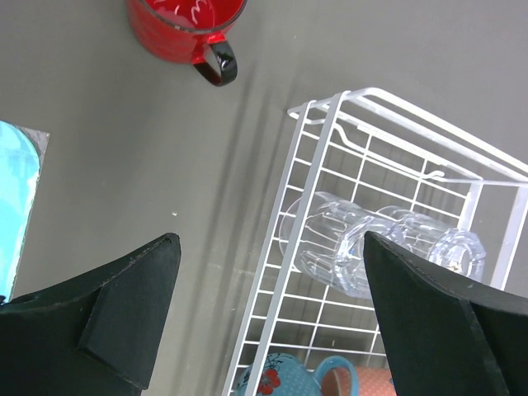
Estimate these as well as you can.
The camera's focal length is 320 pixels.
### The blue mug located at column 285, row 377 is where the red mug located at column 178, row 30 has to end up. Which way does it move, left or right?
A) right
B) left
A)

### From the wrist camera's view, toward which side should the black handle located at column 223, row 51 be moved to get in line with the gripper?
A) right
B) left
A)

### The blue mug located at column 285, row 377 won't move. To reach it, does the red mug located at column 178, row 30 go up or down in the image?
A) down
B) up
A)

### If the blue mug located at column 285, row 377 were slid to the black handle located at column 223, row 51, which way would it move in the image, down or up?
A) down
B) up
B)

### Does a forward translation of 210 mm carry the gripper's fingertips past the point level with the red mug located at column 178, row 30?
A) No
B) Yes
B)

